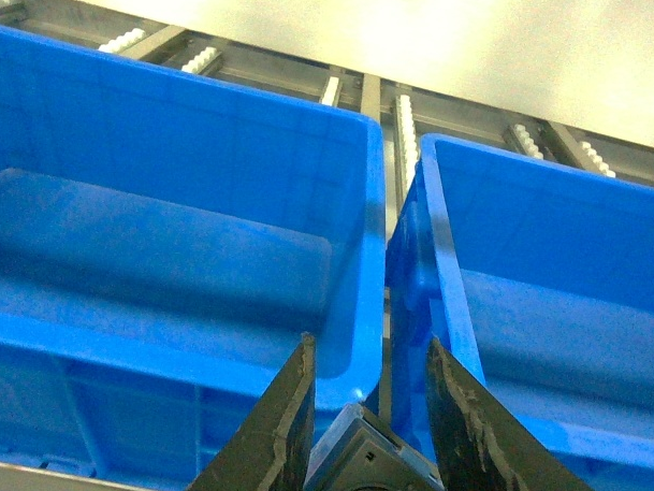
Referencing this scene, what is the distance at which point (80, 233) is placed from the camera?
18.50 inches

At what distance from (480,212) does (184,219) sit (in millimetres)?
343

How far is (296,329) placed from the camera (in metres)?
0.431

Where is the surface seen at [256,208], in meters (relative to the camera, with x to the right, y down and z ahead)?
(-0.085, -0.043, 0.519)

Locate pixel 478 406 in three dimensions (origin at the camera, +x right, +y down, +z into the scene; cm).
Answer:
(2.7, 2.9, 7.5)

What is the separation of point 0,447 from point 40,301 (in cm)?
15.1

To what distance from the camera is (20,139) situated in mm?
496

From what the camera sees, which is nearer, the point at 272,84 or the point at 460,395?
the point at 460,395

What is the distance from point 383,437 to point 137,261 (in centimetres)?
42.2

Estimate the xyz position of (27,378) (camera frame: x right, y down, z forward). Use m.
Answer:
(-0.145, 0.065, 0.208)

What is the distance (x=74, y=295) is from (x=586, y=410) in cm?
52.4

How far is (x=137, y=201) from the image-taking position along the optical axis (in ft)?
1.709

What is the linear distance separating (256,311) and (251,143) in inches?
6.96

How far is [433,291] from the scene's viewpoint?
285mm

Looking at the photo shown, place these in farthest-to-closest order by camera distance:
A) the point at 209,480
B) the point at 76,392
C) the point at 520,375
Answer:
the point at 520,375 → the point at 76,392 → the point at 209,480

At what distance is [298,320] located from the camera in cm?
43.9

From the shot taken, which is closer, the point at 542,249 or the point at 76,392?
the point at 76,392

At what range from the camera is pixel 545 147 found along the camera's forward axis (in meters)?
1.013

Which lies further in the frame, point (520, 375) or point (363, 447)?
point (520, 375)

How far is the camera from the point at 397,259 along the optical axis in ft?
1.346

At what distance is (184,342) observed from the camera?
1.310 ft

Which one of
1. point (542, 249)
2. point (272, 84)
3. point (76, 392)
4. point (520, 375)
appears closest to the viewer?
point (76, 392)

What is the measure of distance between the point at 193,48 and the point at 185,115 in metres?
0.670
